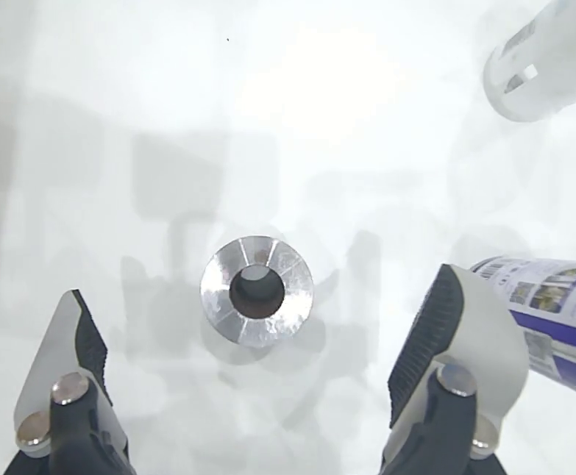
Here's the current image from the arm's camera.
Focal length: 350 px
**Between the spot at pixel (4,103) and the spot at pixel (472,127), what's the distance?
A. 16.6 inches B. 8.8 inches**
B

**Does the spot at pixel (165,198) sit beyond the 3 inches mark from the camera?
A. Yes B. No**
A

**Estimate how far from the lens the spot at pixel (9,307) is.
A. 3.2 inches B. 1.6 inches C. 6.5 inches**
C

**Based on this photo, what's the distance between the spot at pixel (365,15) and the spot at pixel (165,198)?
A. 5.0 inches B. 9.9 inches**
A

